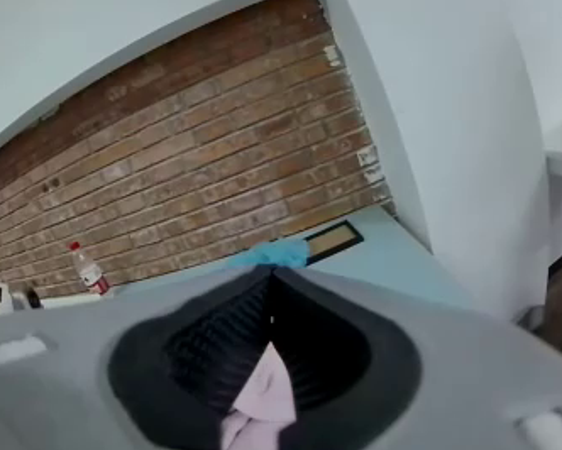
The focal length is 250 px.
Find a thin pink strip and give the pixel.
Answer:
(256, 433)

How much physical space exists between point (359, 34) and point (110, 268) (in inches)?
42.91

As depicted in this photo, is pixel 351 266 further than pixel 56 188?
No

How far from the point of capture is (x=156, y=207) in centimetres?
77.9

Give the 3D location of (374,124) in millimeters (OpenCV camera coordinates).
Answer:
(254, -254, 621)

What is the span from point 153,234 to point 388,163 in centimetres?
76.2

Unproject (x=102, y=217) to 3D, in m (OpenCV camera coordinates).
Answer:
(-0.617, 0.008, 0.799)

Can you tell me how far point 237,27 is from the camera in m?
0.556

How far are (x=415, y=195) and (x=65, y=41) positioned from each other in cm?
101.5

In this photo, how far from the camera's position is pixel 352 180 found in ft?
2.441

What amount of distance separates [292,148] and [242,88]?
22.1 cm

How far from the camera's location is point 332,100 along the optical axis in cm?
64.8

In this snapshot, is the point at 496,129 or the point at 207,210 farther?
the point at 207,210

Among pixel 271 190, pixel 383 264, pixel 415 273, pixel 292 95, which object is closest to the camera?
pixel 415 273

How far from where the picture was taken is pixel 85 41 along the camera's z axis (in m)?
0.444

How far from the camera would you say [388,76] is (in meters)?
0.453

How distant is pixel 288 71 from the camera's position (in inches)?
24.13

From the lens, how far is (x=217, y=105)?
65.0 cm
